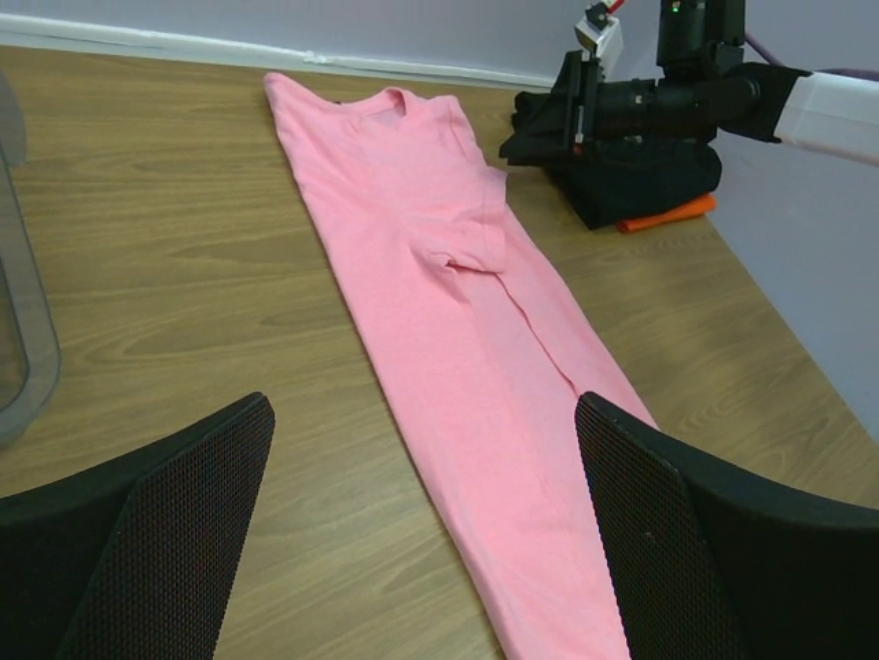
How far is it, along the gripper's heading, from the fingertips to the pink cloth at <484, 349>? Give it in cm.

22.0

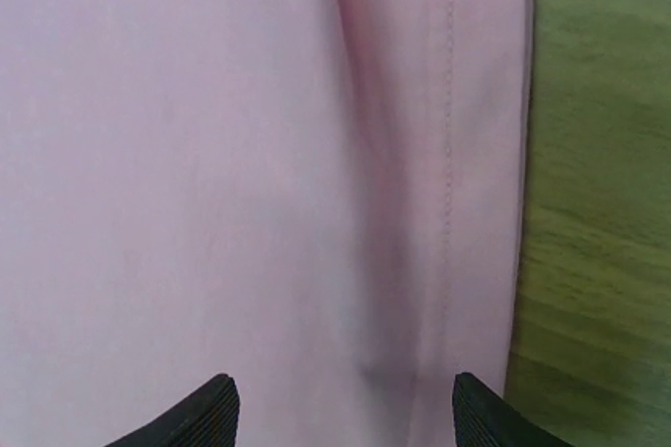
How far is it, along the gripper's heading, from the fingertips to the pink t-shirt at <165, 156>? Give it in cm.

7.4

